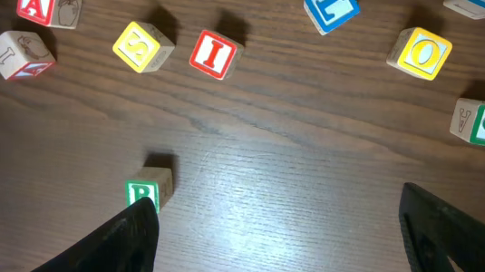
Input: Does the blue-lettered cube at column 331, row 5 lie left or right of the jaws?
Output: Going by the photo, right.
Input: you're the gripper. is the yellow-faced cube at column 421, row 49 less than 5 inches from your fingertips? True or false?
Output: False
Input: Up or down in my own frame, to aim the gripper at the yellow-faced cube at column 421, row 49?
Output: You'd move up.
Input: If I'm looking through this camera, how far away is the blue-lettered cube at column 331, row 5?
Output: 8.3 inches or so.
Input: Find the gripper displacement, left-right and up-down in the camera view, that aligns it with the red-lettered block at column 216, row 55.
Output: Shift 1.6 inches left and 0.5 inches up.
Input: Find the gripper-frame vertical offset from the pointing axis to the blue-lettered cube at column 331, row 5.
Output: 2.0 inches up relative to the gripper axis.
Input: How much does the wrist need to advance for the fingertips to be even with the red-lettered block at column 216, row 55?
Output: Roughly 5.9 inches ahead of the tips.
